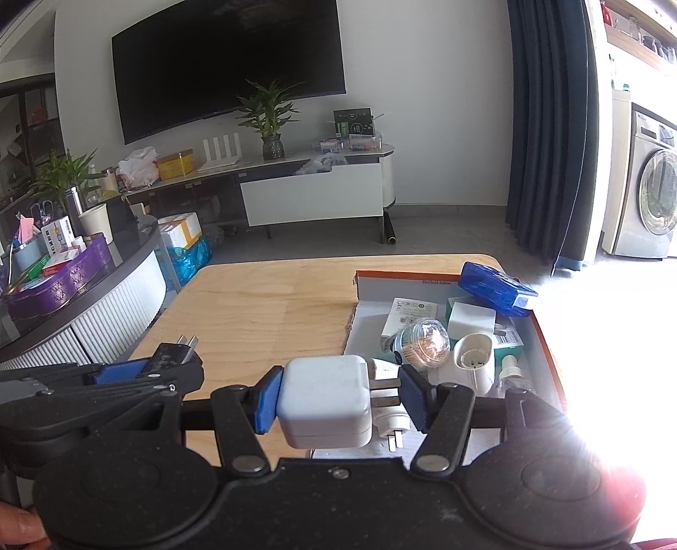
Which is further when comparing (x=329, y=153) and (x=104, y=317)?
(x=329, y=153)

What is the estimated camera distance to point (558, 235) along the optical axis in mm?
1023

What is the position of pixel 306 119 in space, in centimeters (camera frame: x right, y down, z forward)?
(-17.4, -89.4, 139.7)

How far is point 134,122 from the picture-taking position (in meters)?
1.335

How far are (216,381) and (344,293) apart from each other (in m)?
0.220

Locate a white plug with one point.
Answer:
[473,360]

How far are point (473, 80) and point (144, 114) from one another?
1793 mm

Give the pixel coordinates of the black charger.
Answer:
(173, 353)

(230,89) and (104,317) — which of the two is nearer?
(104,317)

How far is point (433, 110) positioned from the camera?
133.0 centimetres

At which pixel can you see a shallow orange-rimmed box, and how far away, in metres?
(368, 315), 0.406 metres

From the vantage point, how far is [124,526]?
32 mm

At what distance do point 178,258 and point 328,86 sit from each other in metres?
1.054

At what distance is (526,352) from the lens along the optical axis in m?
0.308

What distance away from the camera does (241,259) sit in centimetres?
143.0

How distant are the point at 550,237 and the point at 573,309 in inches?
13.31

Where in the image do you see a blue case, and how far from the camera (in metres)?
(497, 287), 0.305 metres

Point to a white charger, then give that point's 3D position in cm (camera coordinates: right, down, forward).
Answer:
[324,400], at (-0.6, 3.6, 10.6)

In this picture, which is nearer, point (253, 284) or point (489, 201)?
point (253, 284)

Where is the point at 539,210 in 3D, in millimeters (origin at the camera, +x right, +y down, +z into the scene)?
(862, -376, 1135)

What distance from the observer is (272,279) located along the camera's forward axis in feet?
1.689

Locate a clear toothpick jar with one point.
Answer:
(425, 340)

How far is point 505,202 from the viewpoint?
61.43 inches
